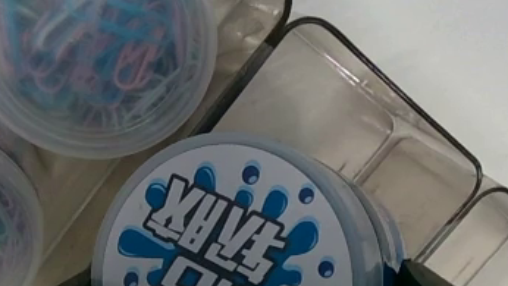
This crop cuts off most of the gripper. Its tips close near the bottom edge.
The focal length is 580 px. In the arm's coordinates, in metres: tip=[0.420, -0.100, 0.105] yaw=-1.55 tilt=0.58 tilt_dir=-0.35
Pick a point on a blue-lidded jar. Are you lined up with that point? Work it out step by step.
Blue-lidded jar: at (247, 266)
Going straight down, the gripper lands at: (254, 275)
Gap right in the picture ≈ -0.007 m
Gap up in the picture ≈ 0.015 m
Picture right, in the arm's axes = (cos(yaw), sin(yaw)) = (cos(-1.55), sin(-1.55)) = (0.021, -1.000)
Picture up, in the arm's axes = (-sin(yaw), cos(yaw)) = (1.000, 0.021)
Move = gap right × picture right + gap up × picture up = -0.007 × (0.021, -1.000) + 0.015 × (1.000, 0.021) = (0.015, 0.007) m
New position = tip + move = (0.420, -0.100) + (0.015, 0.007) = (0.435, -0.093) m
Length of the move = √(0.015² + 0.007²) = 0.017 m
Lined up (within 0.02 m)? 0.017 < 0.02, so yes
